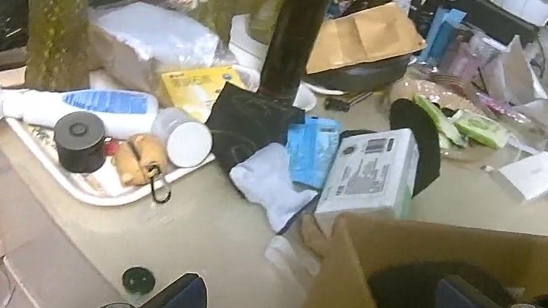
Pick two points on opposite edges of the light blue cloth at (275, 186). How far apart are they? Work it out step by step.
Physical span ~ 8.0 cm
Edge pixels: (251, 156), (297, 213)
Span in the image = sqrt((297 - 251)**2 + (213 - 156)**2) = 73 px
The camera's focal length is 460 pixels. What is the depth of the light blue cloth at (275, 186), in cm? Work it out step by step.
Depth = focal length * physical span / span in the image = 460 * 8.0 / 73 = 50.4 cm
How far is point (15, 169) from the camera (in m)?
0.433
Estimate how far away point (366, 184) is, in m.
0.482
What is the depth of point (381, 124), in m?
0.772
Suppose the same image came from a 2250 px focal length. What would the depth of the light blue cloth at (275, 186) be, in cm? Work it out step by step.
Depth = focal length * physical span / span in the image = 2250 * 8.0 / 73 = 246.6 cm
